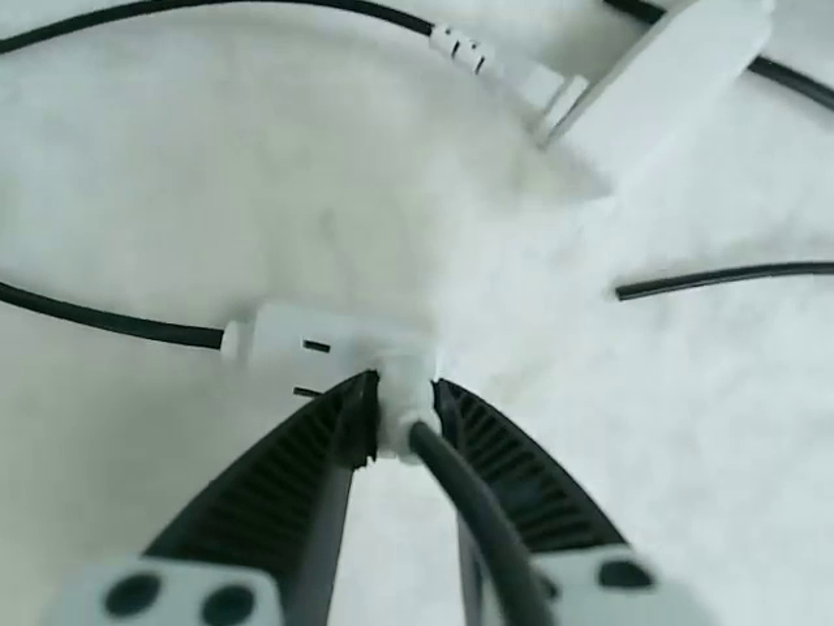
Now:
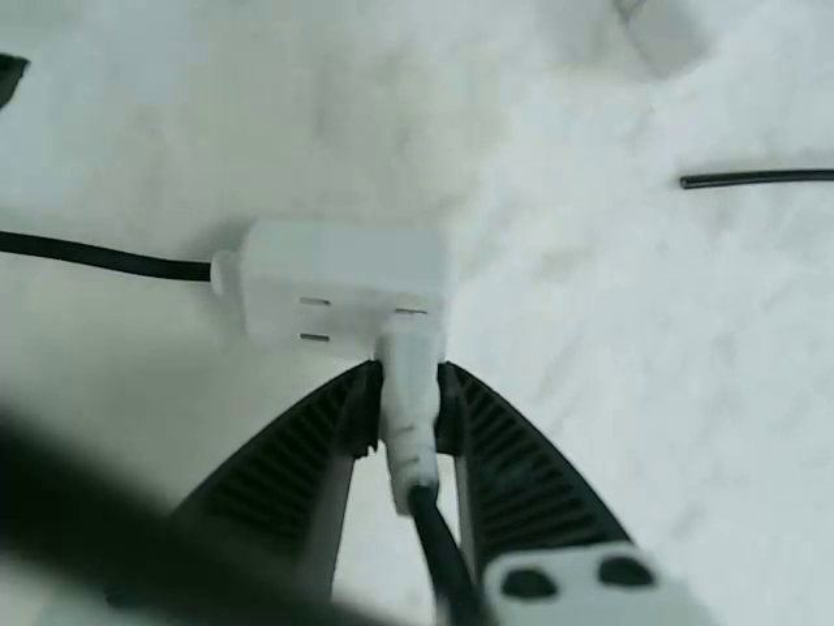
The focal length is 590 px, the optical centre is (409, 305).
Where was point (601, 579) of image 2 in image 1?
on the gripper
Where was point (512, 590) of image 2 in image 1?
on the gripper
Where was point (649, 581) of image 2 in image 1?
on the gripper
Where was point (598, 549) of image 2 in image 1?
on the gripper
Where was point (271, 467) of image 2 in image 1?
on the gripper
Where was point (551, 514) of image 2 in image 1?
on the gripper
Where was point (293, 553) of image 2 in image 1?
on the gripper
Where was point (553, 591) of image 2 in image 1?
on the gripper
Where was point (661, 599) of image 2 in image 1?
on the gripper
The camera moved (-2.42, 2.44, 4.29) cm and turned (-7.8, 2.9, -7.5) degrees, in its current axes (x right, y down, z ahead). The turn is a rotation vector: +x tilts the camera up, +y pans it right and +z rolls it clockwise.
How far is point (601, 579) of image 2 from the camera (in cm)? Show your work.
In image 1: it moves with the camera, so can't triangulate
Estimated depth: about 7.5 cm
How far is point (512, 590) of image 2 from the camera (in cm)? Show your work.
In image 1: it moves with the camera, so can't triangulate
Estimated depth: about 7.4 cm
